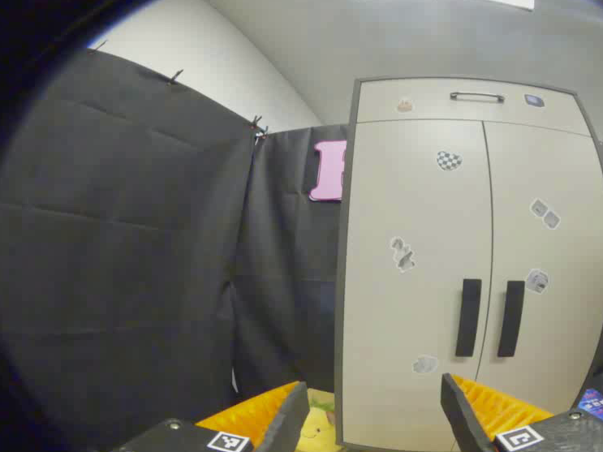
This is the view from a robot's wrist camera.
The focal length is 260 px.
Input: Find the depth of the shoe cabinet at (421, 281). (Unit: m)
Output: Approximately 0.374 m
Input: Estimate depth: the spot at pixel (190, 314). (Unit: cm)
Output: Approximately 87.1 cm
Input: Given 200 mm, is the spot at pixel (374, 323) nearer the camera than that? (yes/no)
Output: No
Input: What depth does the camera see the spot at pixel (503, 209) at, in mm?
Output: Approximately 320 mm
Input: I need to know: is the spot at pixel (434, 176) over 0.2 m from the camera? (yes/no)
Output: Yes
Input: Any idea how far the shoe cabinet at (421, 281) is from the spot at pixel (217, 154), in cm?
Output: Approximately 104.0 cm
